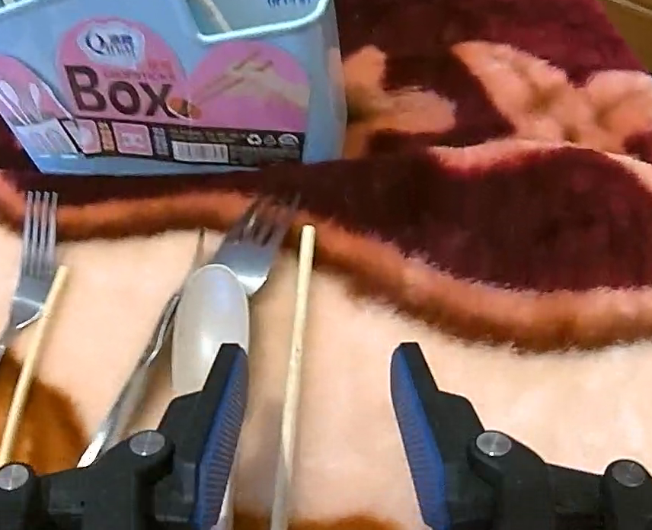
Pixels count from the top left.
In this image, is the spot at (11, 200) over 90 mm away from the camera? Yep.
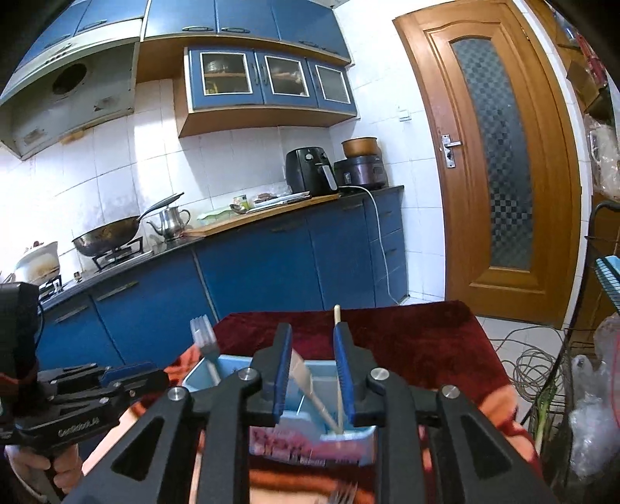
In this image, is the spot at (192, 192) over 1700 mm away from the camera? Nope.
